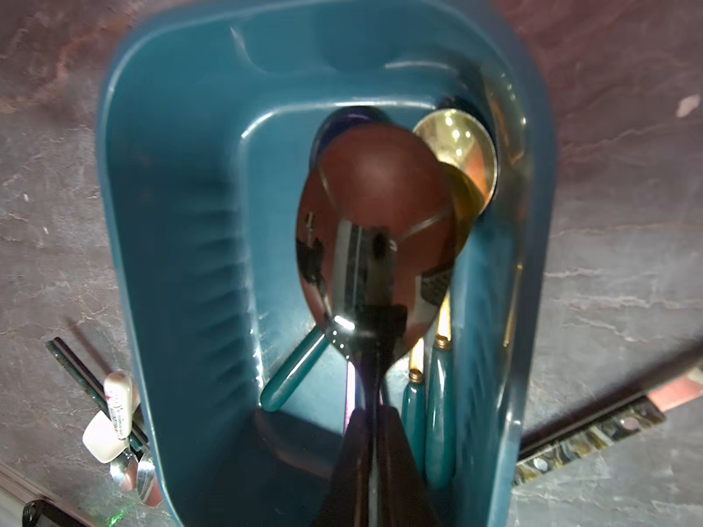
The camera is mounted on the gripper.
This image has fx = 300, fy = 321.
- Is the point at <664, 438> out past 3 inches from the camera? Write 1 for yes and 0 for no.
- 1
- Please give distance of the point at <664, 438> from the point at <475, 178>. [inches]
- Approximately 5.8 inches.
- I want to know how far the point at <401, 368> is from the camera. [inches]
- Close to 6.7 inches.
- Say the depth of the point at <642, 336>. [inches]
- Around 4.9 inches.
